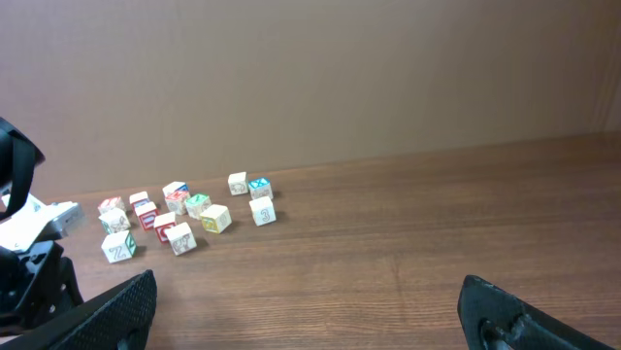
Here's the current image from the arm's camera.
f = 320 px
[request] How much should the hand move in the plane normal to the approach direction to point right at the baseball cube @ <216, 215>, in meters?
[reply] Left by 0.135 m, down by 0.176 m.
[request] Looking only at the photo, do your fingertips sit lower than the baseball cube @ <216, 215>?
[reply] Yes.
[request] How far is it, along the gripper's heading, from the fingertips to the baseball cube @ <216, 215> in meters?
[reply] 0.323 m.
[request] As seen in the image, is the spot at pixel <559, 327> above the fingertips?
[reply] No.
